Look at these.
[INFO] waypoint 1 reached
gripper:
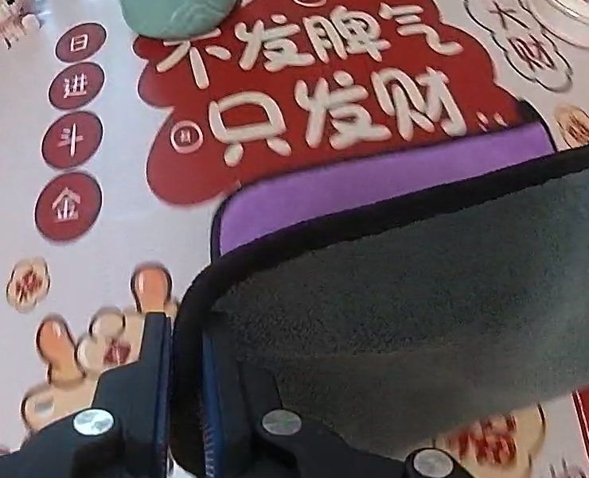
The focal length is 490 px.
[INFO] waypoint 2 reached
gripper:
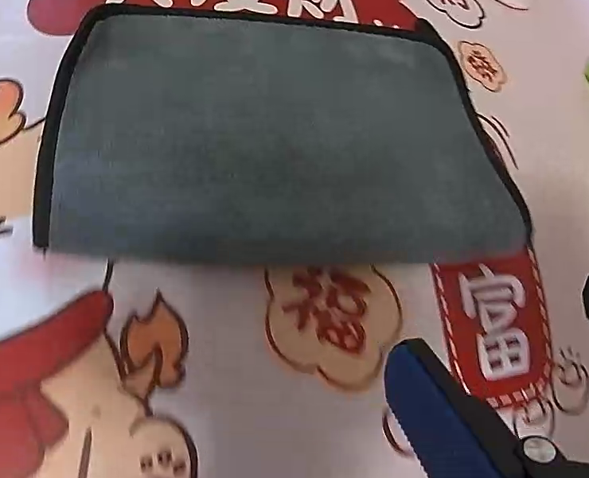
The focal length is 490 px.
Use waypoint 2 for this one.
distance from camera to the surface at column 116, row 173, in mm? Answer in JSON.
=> {"value_mm": 236}
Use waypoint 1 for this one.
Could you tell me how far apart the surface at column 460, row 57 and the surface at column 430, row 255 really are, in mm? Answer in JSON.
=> {"value_mm": 352}
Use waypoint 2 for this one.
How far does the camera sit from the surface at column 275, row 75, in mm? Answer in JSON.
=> {"value_mm": 311}
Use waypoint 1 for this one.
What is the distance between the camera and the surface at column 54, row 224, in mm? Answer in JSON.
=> {"value_mm": 334}
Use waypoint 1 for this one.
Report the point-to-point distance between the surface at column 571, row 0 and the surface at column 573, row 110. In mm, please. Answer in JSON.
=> {"value_mm": 128}
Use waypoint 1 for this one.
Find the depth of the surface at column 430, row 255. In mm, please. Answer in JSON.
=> {"value_mm": 138}
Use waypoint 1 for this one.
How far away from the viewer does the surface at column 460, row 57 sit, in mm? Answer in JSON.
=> {"value_mm": 422}
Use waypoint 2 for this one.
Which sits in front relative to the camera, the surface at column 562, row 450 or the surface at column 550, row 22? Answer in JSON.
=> {"value": "surface at column 562, row 450"}
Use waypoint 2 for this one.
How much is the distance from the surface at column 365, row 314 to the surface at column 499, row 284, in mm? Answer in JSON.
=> {"value_mm": 105}
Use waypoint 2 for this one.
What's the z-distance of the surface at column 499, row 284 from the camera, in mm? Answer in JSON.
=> {"value_mm": 308}
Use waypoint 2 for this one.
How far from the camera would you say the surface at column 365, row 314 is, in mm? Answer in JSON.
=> {"value_mm": 272}
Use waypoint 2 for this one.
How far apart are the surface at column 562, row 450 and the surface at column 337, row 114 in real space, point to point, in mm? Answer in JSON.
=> {"value_mm": 276}
